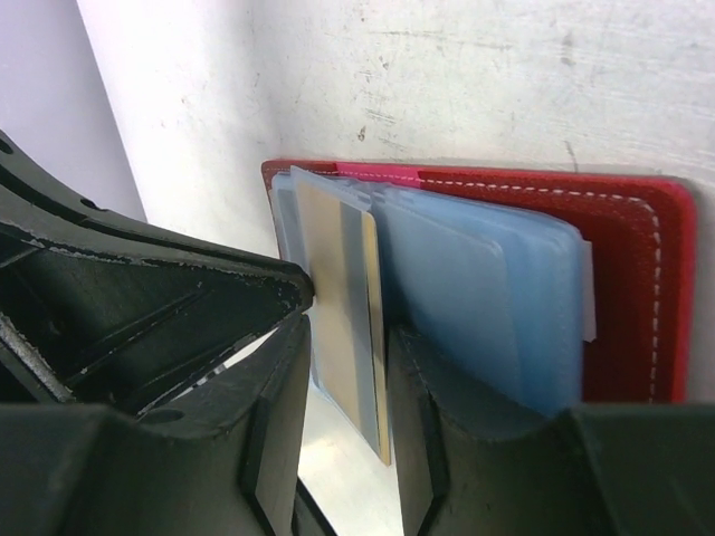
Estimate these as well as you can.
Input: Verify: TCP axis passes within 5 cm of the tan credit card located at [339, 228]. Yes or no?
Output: yes
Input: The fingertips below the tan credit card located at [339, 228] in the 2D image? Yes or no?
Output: yes
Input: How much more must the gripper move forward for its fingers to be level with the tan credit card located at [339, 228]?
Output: 23 mm
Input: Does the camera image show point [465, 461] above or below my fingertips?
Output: below
